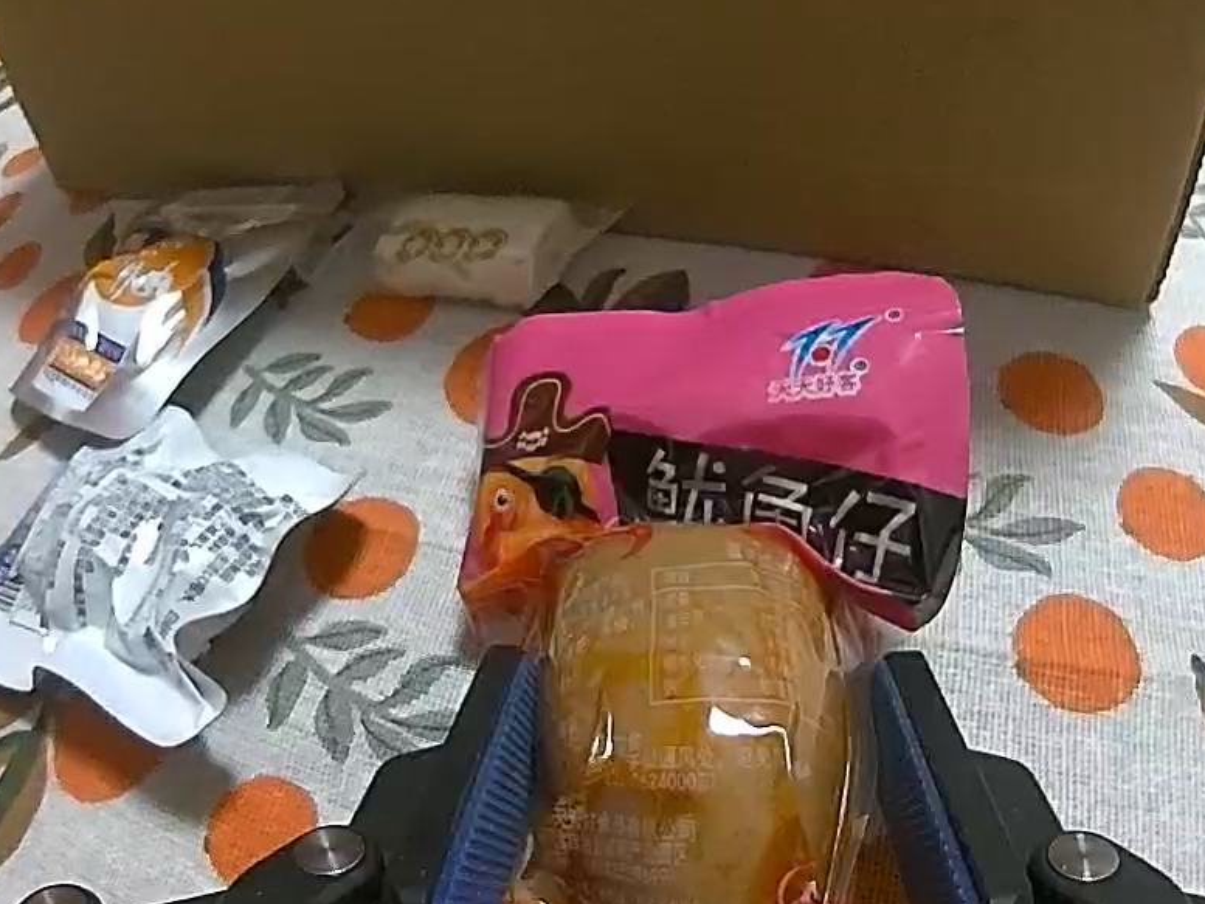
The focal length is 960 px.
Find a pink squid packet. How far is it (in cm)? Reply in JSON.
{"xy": [807, 408], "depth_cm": 11.8}
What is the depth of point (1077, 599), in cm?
13.6
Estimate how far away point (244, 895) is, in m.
0.068
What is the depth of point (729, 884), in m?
0.082
